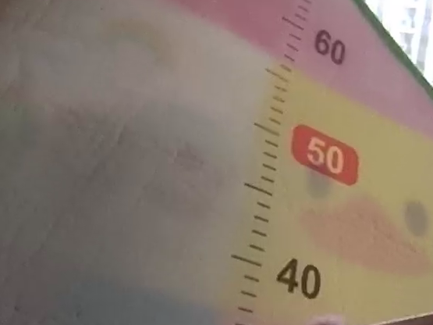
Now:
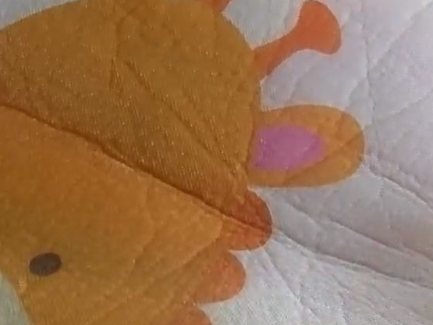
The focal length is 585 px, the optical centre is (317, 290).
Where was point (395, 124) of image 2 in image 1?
out of view
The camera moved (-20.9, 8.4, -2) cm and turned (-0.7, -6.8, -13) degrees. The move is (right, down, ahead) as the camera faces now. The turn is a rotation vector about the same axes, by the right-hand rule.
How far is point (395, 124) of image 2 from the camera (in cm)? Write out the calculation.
Same point in image 1: out of view, so can't triangulate
Depth ≈ 30.1 cm
